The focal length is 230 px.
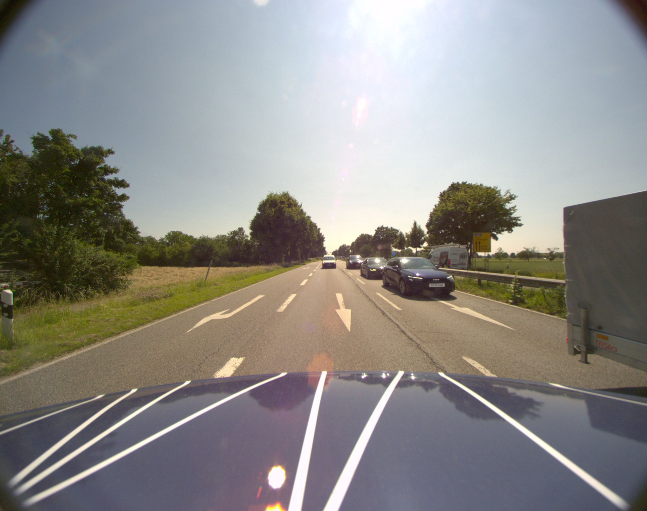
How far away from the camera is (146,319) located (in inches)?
245

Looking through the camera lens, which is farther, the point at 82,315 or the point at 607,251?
the point at 82,315

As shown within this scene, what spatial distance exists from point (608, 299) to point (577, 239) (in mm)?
680

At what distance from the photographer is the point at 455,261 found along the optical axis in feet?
69.3

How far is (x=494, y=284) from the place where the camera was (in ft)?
27.7

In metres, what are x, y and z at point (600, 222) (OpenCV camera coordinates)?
(2.80, -0.36, 2.31)

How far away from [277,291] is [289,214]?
27795 mm

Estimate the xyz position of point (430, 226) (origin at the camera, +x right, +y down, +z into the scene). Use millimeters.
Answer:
(16468, -4932, 35457)

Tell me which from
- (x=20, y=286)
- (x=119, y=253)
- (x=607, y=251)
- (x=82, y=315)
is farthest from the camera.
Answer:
(x=119, y=253)

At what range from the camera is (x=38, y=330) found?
5.40m

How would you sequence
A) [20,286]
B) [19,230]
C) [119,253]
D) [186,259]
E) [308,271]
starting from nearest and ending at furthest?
[20,286], [19,230], [119,253], [308,271], [186,259]

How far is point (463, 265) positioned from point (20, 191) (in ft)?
104

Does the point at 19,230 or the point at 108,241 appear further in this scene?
the point at 108,241

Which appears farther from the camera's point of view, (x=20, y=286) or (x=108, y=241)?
(x=108, y=241)

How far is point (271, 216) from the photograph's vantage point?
122 feet

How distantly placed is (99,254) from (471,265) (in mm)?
27858

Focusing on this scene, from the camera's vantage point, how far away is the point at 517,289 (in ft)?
22.2

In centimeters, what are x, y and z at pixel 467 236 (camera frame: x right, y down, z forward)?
(1884, -277, 2994)

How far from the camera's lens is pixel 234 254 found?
61897 millimetres

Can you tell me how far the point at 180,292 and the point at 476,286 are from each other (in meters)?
12.9

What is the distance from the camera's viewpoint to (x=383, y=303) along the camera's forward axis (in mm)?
7756

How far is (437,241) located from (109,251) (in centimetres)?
4241

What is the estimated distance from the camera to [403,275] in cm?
873
